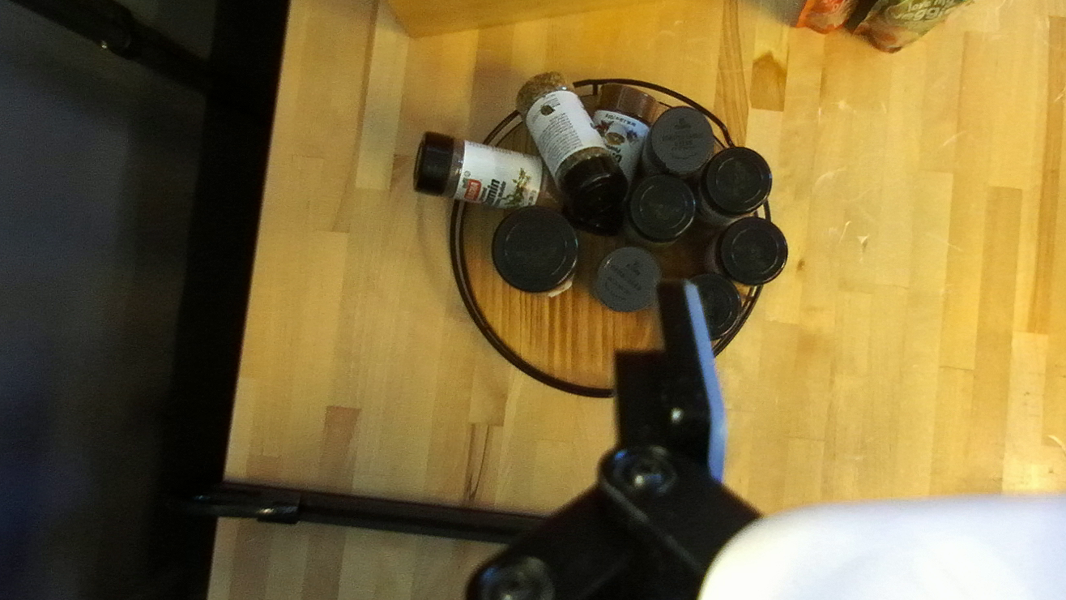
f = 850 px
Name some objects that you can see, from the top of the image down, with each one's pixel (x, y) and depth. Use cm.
spice jar: [623, 115]; 62.7 cm
spice jar: [681, 139]; 54.9 cm
spice jar: [447, 166]; 59.2 cm
spice jar: [735, 182]; 55.1 cm
spice jar: [590, 184]; 56.6 cm
spice jar: [660, 208]; 54.9 cm
spice jar: [535, 250]; 53.1 cm
spice jar: [750, 250]; 54.7 cm
spice jar: [627, 280]; 54.6 cm
round wooden tray: [569, 341]; 66.3 cm

